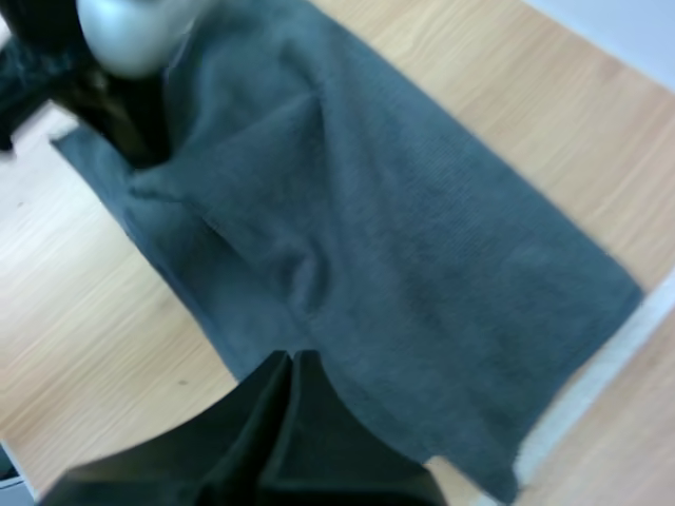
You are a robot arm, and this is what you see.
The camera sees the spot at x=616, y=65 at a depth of 9.9 in.
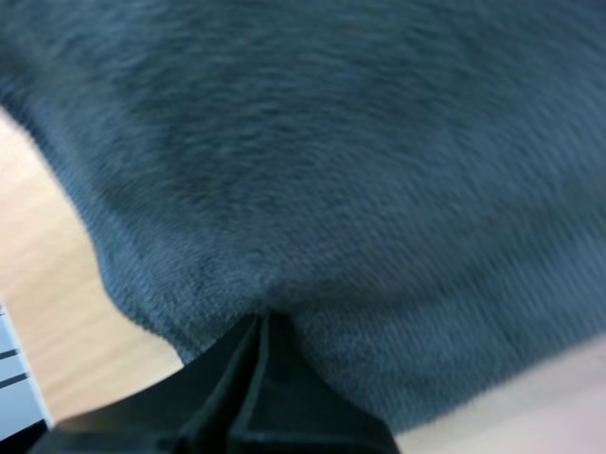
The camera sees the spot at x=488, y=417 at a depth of 4.2 in.
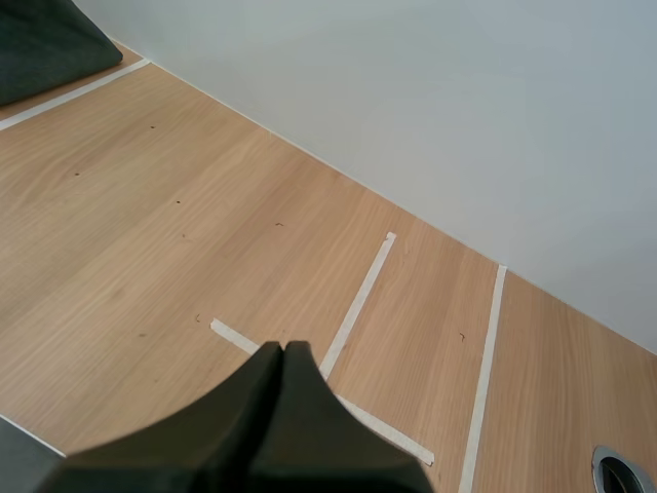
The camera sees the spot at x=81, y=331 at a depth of 13.3 in.
